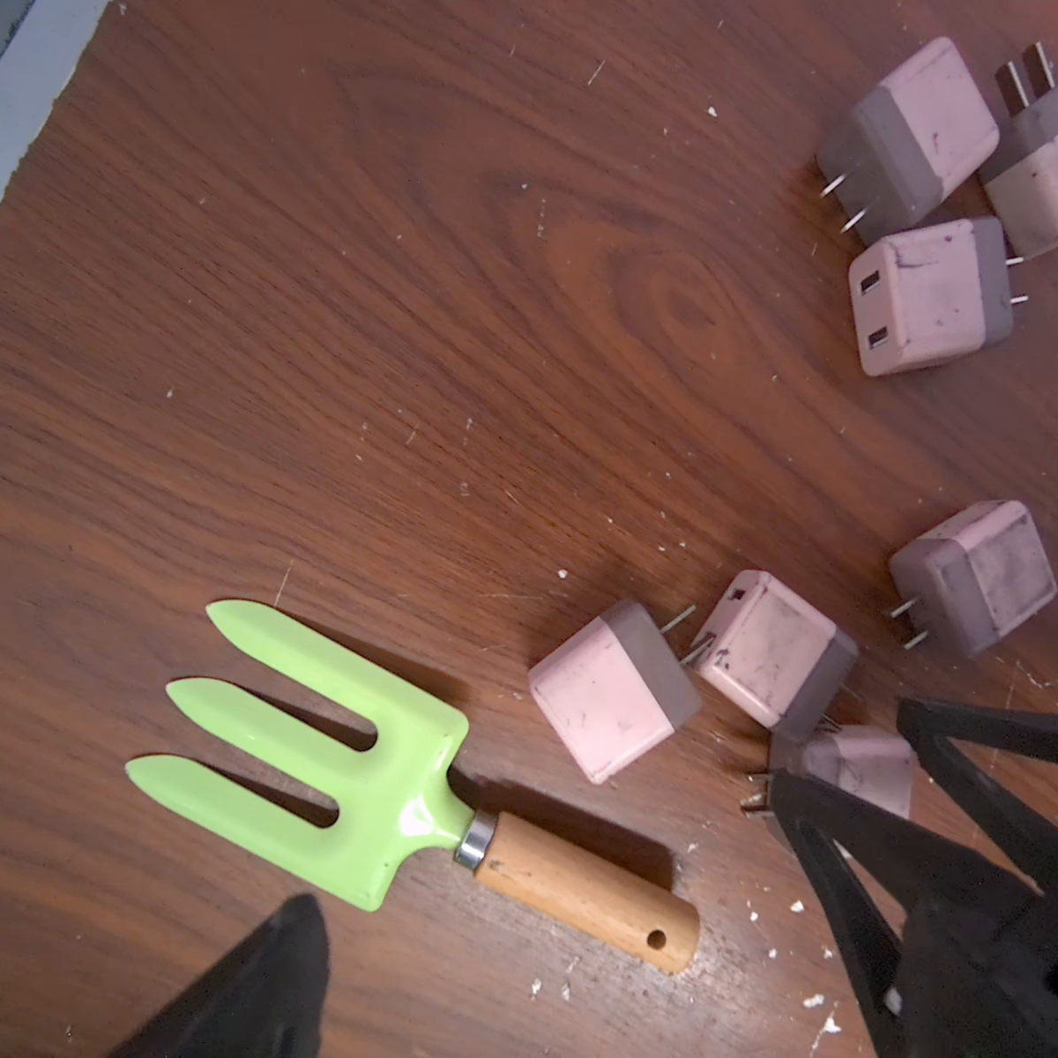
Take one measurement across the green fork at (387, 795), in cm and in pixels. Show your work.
Real size ~ 19.1 cm
Edge pixels: (172, 683), (692, 955)
Size in pixels = sqrt((692 - 172)**2 + (955 - 683)**2) = 587 px
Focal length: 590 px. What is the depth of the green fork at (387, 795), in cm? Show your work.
Distance from the camera = focal length * real size / size in pixels = 590 * 19.1 / 587 = 19.2 cm
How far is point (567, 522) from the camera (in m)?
0.212
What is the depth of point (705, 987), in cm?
23.4
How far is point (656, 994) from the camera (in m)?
0.230
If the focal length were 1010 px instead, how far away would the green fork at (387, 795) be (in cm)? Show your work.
Distance from the camera = focal length * real size / size in pixels = 1010 * 19.1 / 587 = 32.9 cm
